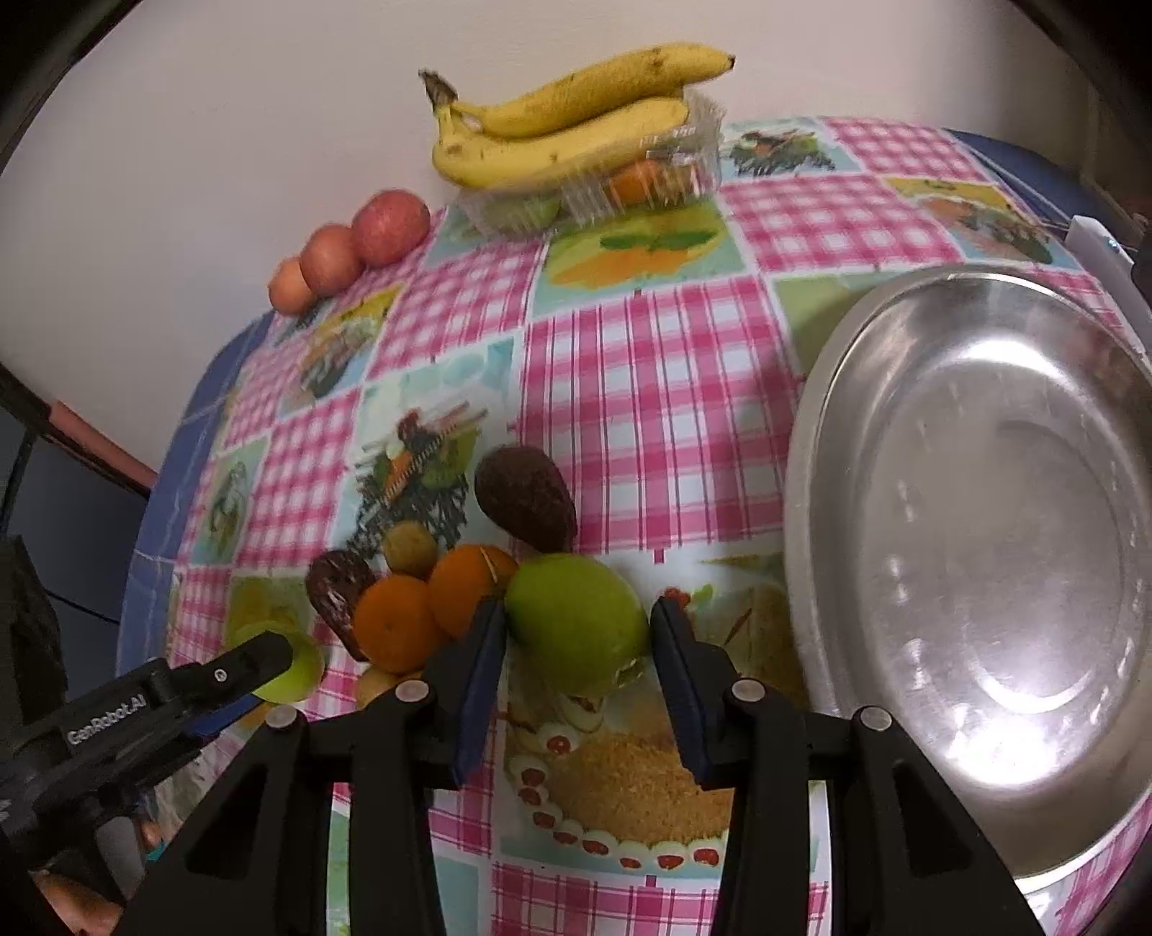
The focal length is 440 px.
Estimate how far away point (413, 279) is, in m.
0.32
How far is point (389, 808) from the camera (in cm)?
4.9
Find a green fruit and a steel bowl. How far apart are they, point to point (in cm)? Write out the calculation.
Green fruit: pixel (577, 618), depth ≈ 11.4 cm
Steel bowl: pixel (937, 391), depth ≈ 13.0 cm
Difference across the image ≈ 16.4 cm
Depth difference = 13.0 - 11.4 = 1.6 cm
Distance = √(difference across the image² + depth difference²) = √(16.4² + 1.6²) = 16.5 cm
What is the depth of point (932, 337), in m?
0.13
